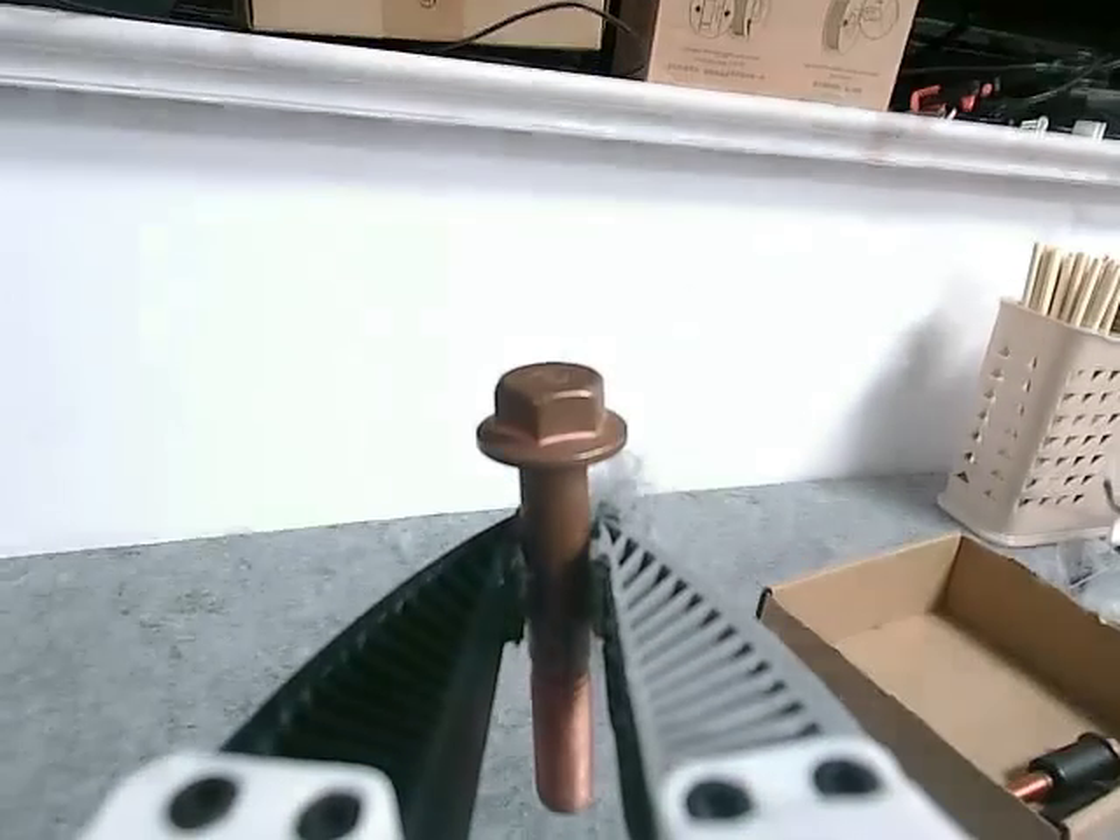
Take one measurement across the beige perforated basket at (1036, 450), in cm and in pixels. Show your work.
Physical size: about 18.1 cm
Edge pixels: (1015, 545), (1083, 329)
Size in pixels = sqrt((1083 - 1015)^2 + (545 - 329)^2) = 226 px
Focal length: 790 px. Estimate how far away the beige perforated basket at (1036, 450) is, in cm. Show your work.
Distance from the camera = focal length * physical size / size in pixels = 790 * 18.1 / 226 = 63.3 cm
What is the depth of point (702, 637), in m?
0.10
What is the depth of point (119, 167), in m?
0.44
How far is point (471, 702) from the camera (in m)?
0.10
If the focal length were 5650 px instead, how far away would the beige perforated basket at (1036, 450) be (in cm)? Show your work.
Distance from the camera = focal length * physical size / size in pixels = 5650 * 18.1 / 226 = 452.5 cm
